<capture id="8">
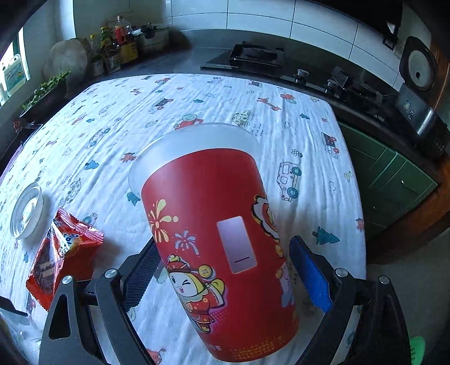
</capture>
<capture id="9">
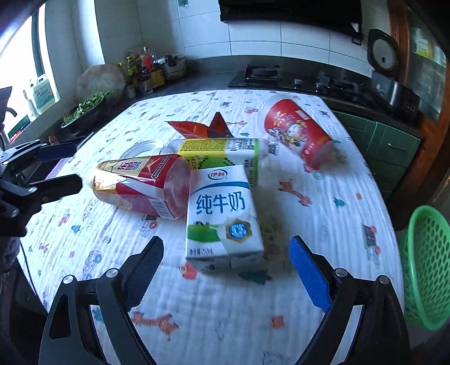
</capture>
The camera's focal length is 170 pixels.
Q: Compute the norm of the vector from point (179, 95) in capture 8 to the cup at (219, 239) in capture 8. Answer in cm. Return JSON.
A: {"value_cm": 30.4}
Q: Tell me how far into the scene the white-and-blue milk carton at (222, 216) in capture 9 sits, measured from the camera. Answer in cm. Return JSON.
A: {"value_cm": 15.4}
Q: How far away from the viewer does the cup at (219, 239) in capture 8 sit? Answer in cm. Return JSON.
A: {"value_cm": 7.0}
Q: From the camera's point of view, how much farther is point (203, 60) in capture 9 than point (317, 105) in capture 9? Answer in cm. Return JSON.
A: {"value_cm": 49.8}
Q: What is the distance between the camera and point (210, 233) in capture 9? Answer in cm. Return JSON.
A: {"value_cm": 14.3}
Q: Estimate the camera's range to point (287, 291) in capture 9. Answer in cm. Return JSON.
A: {"value_cm": 13.8}
